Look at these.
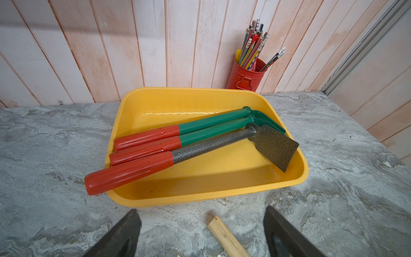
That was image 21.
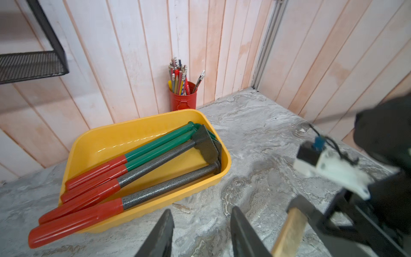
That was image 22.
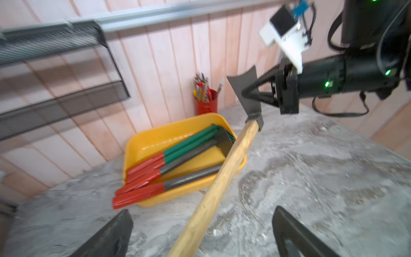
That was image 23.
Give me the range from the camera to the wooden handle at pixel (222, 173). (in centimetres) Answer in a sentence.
The estimated depth of the wooden handle at pixel (222, 173) from the camera is 23.0 cm.
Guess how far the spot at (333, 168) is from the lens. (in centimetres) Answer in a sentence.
The spot at (333, 168) has a depth from the camera of 44.5 cm.
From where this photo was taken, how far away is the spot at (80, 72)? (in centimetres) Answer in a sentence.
The depth of the spot at (80, 72) is 36.8 cm.
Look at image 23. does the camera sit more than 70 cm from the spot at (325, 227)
No.
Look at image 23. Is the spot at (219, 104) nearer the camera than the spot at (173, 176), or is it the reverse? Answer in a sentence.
Between the spot at (219, 104) and the spot at (173, 176), the lens is nearest to the spot at (173, 176).
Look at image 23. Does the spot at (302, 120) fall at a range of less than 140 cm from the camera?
Yes.
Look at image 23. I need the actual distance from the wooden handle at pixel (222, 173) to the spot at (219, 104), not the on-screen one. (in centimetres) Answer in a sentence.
The straight-line distance between the wooden handle at pixel (222, 173) and the spot at (219, 104) is 47.9 cm.
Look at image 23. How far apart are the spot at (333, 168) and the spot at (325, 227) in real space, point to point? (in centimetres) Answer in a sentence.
A string stretched from the spot at (333, 168) to the spot at (325, 227) would measure 18.2 cm.
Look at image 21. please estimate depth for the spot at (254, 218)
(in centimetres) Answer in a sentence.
Looking through the camera, the spot at (254, 218) is about 26.4 cm away.
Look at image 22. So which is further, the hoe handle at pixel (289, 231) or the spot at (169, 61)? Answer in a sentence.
Of the hoe handle at pixel (289, 231) and the spot at (169, 61), the one sitting further away is the spot at (169, 61).
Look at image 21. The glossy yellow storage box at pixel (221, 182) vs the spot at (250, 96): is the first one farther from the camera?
No.
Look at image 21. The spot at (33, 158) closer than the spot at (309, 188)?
Yes.
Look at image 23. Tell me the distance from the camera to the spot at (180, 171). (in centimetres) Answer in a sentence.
The camera is separated from the spot at (180, 171) by 47.0 cm.
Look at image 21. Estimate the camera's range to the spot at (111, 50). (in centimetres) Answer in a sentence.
The spot at (111, 50) lies at roughly 33.0 cm from the camera.
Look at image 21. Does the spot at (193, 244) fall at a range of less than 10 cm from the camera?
No.
